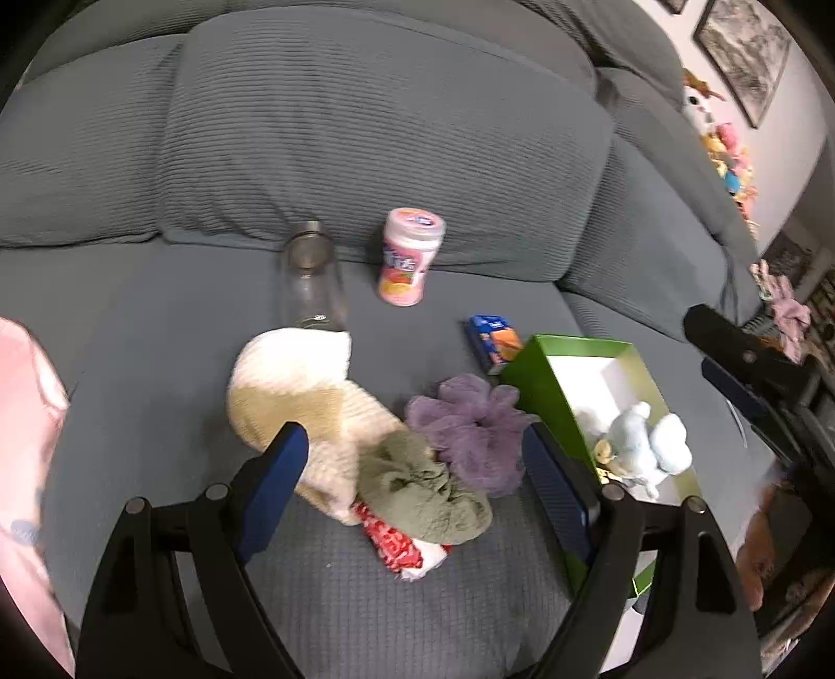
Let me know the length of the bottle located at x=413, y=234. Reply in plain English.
The physical length of the bottle located at x=413, y=234 comes to roughly 11.8 cm.
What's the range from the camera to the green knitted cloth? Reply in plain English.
Looking through the camera, the green knitted cloth is about 19.4 cm away.
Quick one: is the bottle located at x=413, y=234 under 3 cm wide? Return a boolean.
false
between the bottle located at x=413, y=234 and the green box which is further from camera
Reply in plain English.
Comparing how far the bottle located at x=413, y=234 and the green box are from the camera, the farther is the green box.
